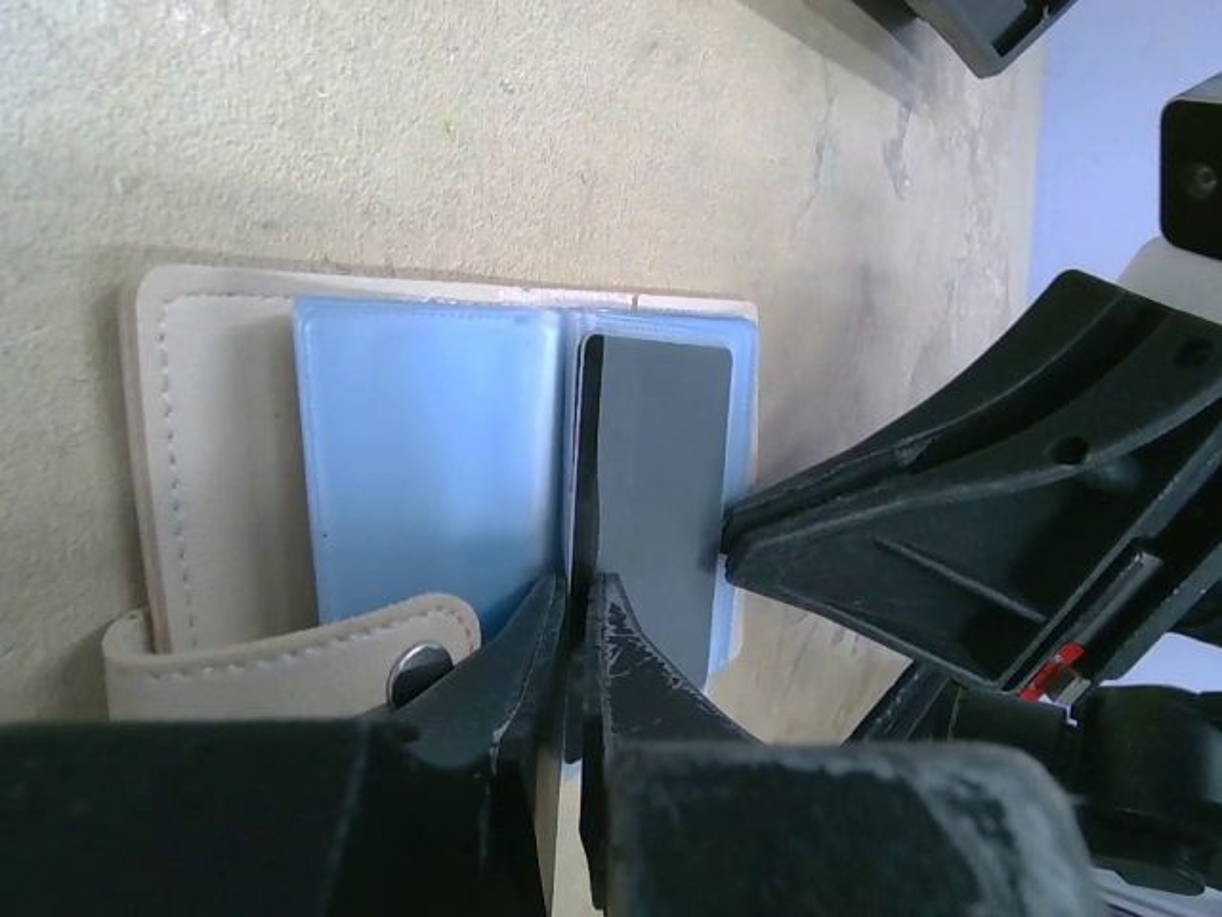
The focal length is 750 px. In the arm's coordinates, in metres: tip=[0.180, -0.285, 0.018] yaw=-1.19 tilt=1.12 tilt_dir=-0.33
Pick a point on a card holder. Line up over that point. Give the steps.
Card holder: pixel (411, 461)
Spot straight below the gripper: (546, 583)
Gap right in the picture: about -0.039 m
Gap up in the picture: about 0.029 m
Picture right, in the arm's axes = (cos(yaw), sin(yaw)) = (cos(-1.19), sin(-1.19)) = (0.372, -0.928)
Picture up, in the arm's axes = (-sin(yaw), cos(yaw)) = (0.928, 0.372)
Move = gap right * picture right + gap up * picture up = -0.039 * (0.372, -0.928) + 0.029 * (0.928, 0.372) = (0.012, 0.047) m
New position = tip + move = (0.180, -0.285) + (0.012, 0.047) = (0.192, -0.238) m
Distance to move = sqrt(0.012^2 + 0.047^2) = 0.049 m
Lined up before the move (within 0.02 m)? 0.049 >= 0.02, so no
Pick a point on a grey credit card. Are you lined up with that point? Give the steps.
Grey credit card: pixel (653, 449)
Spot straight below the gripper: (546, 583)
Gap right in the picture: about 0.021 m
Gap up in the picture: about 0.027 m
Picture right, in the arm's axes = (cos(yaw), sin(yaw)) = (cos(-1.19), sin(-1.19)) = (0.372, -0.928)
Picture up, in the arm's axes = (-sin(yaw), cos(yaw)) = (0.928, 0.372)
Move = gap right * picture right + gap up * picture up = 0.021 * (0.372, -0.928) + 0.027 * (0.928, 0.372) = (0.033, -0.009) m
New position = tip + move = (0.180, -0.285) + (0.033, -0.009) = (0.213, -0.294) m
Distance to move = sqrt(0.033^2 + (-0.009)^2) = 0.034 m
Lined up (within 0.02 m)? 0.034 >= 0.02, so no
